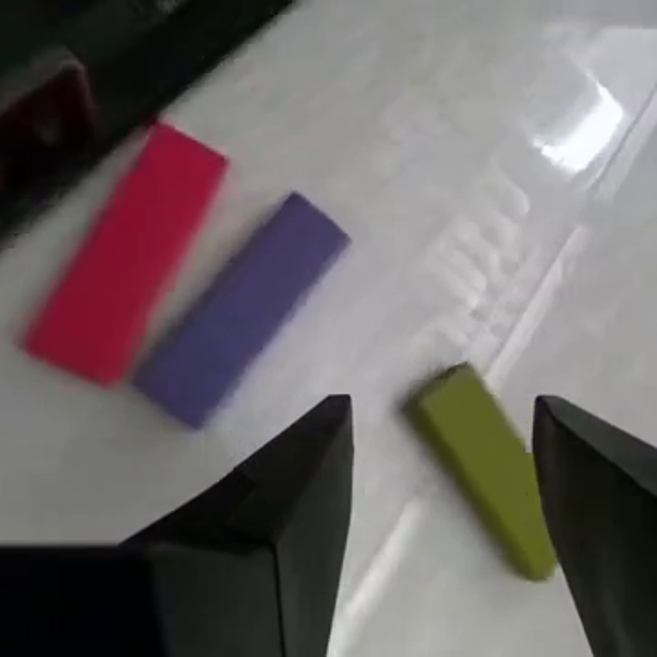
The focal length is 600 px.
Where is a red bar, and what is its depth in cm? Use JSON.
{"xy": [84, 334], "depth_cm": 15.1}
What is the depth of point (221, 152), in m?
0.191
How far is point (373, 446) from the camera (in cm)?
19.2
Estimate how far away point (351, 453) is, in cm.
10.0
